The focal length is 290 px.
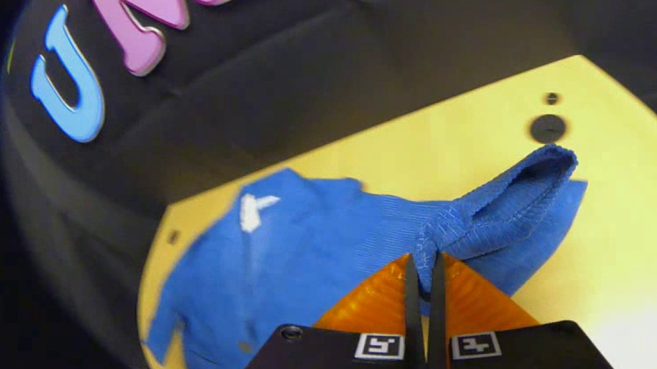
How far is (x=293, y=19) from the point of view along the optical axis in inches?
11.75

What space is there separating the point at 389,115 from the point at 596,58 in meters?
0.391

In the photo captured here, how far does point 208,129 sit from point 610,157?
0.604 metres

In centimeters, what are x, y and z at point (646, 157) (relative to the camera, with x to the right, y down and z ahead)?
(32.6, -1.2, 15.6)

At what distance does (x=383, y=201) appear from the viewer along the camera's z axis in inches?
13.39

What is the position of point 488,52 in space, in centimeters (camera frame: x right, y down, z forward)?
(21.6, -21.0, 31.1)

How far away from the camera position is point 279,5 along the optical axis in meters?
0.283

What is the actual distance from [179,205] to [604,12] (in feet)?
3.495

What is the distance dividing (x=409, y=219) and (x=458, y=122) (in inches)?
7.14

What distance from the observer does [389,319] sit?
0.091 metres

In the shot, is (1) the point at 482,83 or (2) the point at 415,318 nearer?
(2) the point at 415,318

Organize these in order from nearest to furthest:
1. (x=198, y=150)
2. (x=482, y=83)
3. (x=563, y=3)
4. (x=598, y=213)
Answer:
(x=598, y=213)
(x=563, y=3)
(x=482, y=83)
(x=198, y=150)

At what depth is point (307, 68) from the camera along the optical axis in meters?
0.365

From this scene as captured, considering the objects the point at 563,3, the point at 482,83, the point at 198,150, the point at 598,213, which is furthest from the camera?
the point at 198,150

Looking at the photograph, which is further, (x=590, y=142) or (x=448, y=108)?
(x=448, y=108)

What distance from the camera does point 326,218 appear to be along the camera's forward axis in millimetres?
375

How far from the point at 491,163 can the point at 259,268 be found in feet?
1.149

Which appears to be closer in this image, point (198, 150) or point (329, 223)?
point (329, 223)

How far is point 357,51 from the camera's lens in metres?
0.335

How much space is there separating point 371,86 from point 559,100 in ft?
0.898

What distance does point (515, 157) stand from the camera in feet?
0.905

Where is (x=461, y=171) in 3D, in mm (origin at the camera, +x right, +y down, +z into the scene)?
(157, -15, 313)

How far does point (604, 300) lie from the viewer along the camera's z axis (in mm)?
138
